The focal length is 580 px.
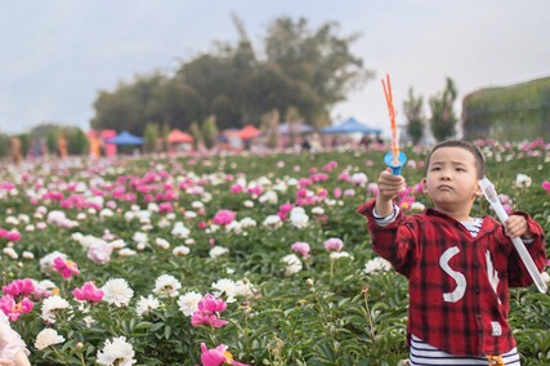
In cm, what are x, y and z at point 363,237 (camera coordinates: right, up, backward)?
(70, -44, -486)

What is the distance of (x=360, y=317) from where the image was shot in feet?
8.64

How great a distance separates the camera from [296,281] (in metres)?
3.44

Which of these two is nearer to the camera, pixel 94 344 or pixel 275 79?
pixel 94 344

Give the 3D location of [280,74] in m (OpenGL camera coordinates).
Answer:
(0.28, 7.85, -42.30)

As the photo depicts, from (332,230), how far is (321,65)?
43.1m

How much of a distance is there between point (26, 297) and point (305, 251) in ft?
5.06

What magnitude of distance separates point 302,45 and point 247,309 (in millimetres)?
46427

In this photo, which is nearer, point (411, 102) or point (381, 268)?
point (381, 268)

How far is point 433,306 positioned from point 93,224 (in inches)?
171

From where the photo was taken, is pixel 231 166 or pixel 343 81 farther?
pixel 343 81

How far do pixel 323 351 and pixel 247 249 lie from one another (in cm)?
246

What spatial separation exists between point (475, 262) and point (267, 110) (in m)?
40.9

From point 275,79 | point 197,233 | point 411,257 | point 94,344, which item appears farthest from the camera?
point 275,79

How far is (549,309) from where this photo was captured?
2804 millimetres

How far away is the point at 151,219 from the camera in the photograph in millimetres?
5888

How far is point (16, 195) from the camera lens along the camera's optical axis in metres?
8.17

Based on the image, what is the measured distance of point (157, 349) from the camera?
2.43 m

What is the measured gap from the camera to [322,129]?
1426 inches

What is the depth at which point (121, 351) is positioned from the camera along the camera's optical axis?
1792 millimetres

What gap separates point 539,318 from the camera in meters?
2.78

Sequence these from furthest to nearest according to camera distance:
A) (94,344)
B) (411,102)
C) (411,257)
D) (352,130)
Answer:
(352,130) → (411,102) → (94,344) → (411,257)

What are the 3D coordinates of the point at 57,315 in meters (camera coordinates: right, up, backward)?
(-0.89, -0.54, -2.30)
